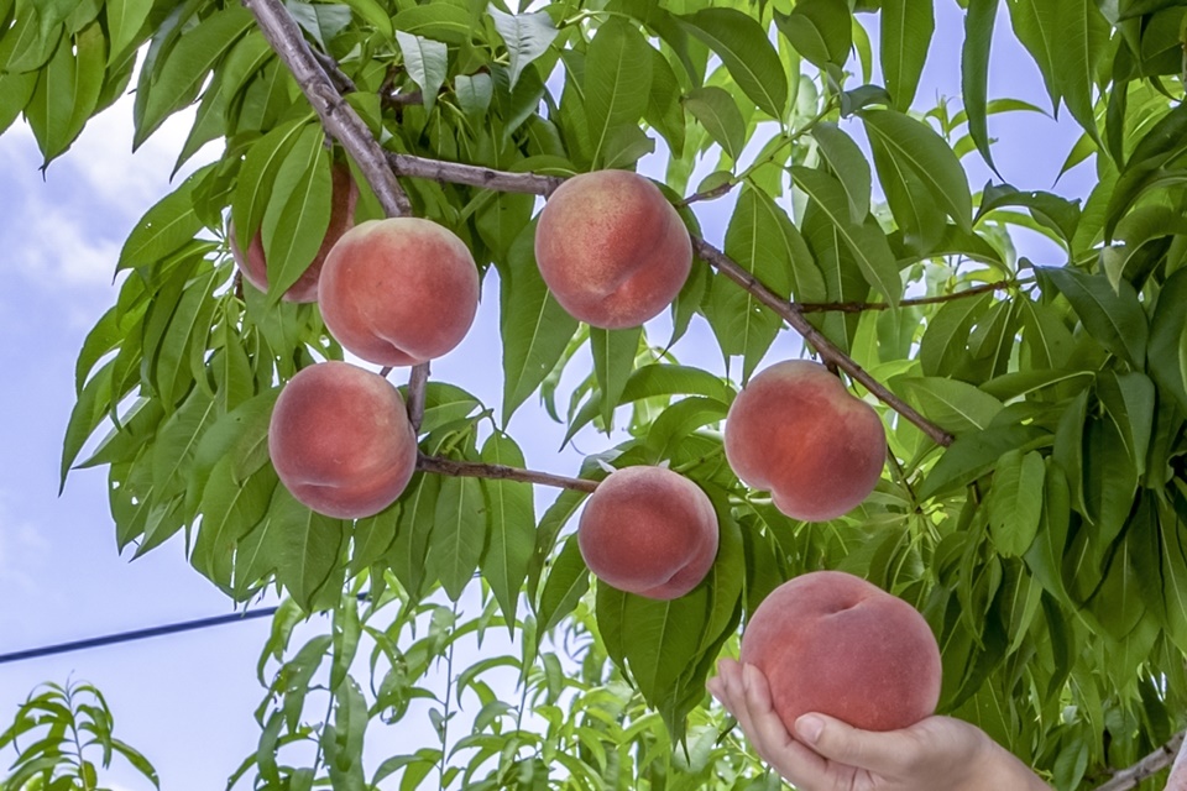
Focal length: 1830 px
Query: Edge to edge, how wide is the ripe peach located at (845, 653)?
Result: Around 8.7 centimetres, I'd say.
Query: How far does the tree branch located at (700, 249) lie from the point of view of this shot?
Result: It's roughly 90.8 centimetres from the lens.
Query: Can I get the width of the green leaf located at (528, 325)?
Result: Looks like 3.8 centimetres.
